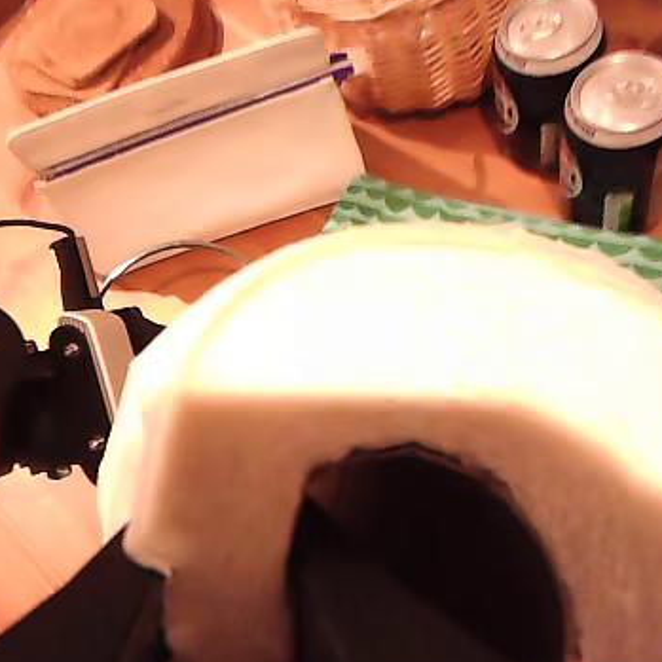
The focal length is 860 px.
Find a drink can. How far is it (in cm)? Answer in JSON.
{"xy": [626, 135], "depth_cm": 46.8}
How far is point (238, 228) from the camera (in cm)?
65.1
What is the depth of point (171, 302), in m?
0.648
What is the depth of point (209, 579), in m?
0.108
